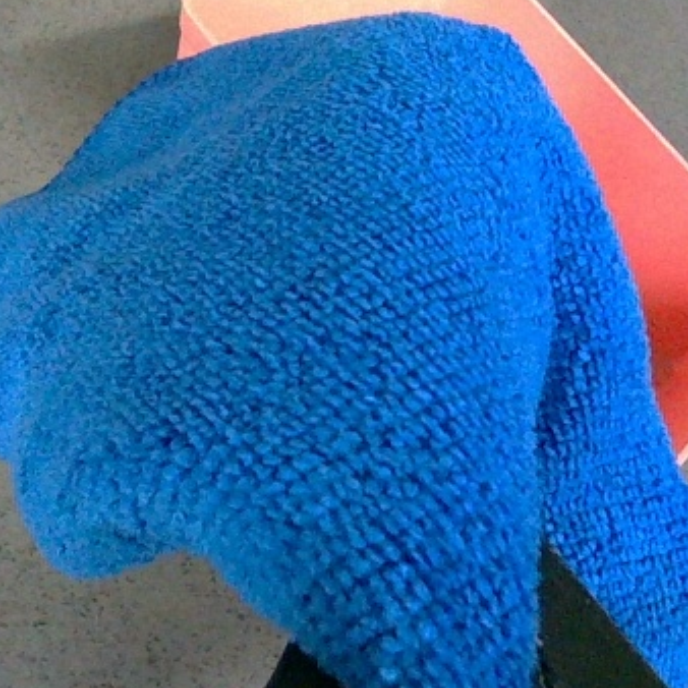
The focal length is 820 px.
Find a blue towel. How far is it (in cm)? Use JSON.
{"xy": [306, 334], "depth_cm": 7.6}
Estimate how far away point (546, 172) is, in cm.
11.2
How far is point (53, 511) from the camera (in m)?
0.083
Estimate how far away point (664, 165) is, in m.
0.463
